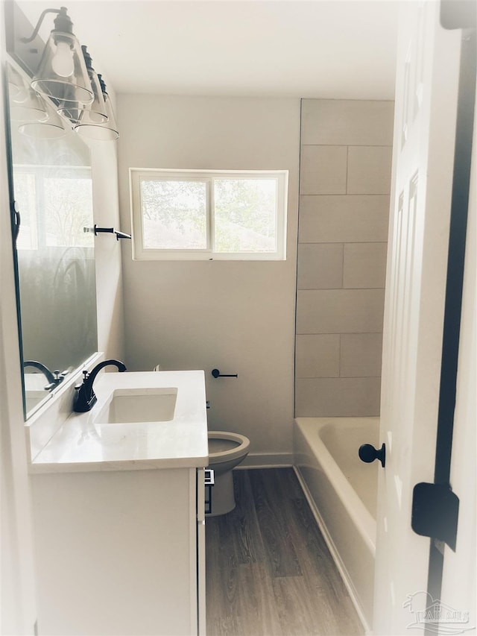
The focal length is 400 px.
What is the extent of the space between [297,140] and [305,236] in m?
0.64

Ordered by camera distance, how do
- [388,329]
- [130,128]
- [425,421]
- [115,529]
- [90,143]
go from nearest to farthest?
[425,421] → [388,329] → [115,529] → [90,143] → [130,128]

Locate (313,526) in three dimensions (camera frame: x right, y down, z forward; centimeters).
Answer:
(42, 117, 226)

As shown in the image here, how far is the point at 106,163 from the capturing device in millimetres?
2271

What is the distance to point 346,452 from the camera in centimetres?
283

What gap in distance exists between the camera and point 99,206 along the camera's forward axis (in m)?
2.11

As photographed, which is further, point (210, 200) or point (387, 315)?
point (210, 200)

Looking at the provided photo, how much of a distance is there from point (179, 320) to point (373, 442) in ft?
5.27

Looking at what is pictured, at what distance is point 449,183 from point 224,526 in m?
2.17

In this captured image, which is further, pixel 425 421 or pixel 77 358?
pixel 77 358

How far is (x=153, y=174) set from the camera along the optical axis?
2729mm

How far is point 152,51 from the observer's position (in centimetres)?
202

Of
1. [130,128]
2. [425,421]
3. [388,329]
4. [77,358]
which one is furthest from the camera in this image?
[130,128]

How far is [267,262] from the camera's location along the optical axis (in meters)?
2.78

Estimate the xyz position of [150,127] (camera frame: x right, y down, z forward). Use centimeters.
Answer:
(-57, -124, 260)

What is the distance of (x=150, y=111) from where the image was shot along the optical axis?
2.59 meters

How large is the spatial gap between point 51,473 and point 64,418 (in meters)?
0.33

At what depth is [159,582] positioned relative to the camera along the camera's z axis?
1171 mm

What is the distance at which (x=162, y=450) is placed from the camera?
1.18 metres

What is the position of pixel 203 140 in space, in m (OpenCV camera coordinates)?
(-0.23, -1.17, 2.65)

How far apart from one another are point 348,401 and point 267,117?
6.73ft

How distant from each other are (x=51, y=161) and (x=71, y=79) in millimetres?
309

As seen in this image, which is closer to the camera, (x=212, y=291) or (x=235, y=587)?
(x=235, y=587)
